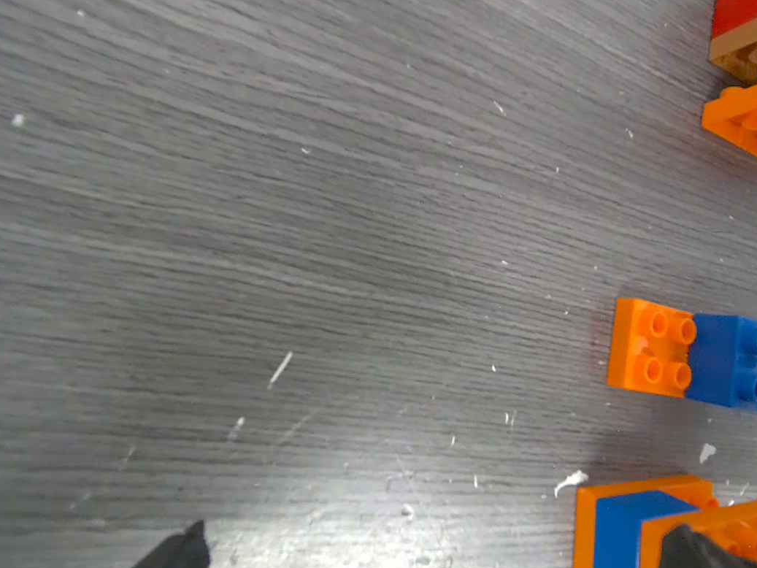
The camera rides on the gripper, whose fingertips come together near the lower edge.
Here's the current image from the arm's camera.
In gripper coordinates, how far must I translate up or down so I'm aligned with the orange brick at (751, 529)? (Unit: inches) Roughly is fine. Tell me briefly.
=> It's 2 inches down in the gripper's frame.
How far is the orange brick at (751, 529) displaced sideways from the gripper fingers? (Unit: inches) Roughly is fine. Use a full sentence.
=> The arm's lateral step to align the jaws with the orange brick at (751, 529) is 4 inches to the right.
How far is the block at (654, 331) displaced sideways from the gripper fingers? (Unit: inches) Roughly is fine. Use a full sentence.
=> The arm's lateral step to align the jaws with the block at (654, 331) is 3 inches to the right.
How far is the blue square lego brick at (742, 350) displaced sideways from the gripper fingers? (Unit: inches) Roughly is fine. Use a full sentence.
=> The arm's lateral step to align the jaws with the blue square lego brick at (742, 350) is 5 inches to the right.
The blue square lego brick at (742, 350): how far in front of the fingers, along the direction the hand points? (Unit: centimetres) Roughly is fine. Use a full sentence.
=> The forward distance from the fingertips along the tool axis to the blue square lego brick at (742, 350) is 9 centimetres.
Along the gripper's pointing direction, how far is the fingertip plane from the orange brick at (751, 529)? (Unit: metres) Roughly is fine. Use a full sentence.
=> Only counting the approach direction, the orange brick at (751, 529) is forward of the fingertip plane by 0.05 metres.
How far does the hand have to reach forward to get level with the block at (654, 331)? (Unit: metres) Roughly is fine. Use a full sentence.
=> Looking down the gripper's axis, the fingertips are behind the block at (654, 331) by 0.09 metres.
